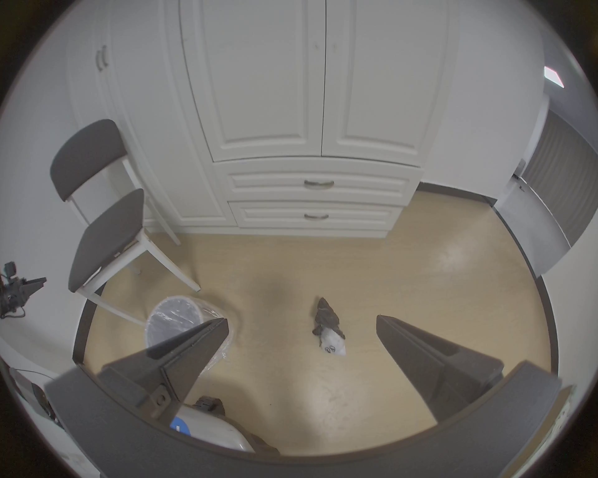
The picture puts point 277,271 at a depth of 0.740 meters.
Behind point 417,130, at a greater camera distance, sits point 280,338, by 0.169 meters.
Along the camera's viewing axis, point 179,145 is 0.467 meters out.
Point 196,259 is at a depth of 0.785 meters.
